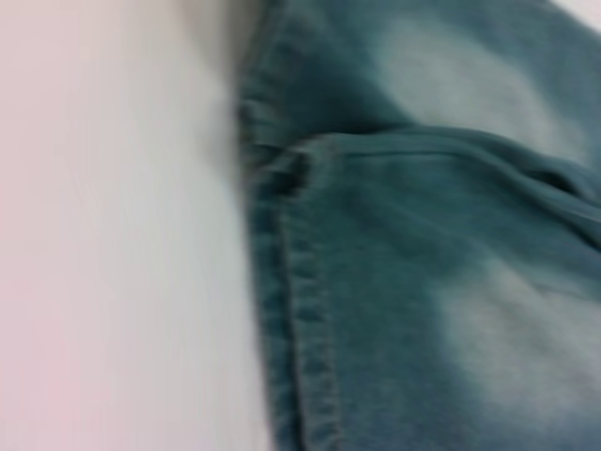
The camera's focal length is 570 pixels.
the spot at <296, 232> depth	0.233 meters
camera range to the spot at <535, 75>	0.379 meters
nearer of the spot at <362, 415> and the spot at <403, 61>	the spot at <362, 415>
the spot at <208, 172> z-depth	0.224 meters
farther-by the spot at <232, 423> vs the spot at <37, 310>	0.027 meters
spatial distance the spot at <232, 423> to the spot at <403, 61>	0.208 meters
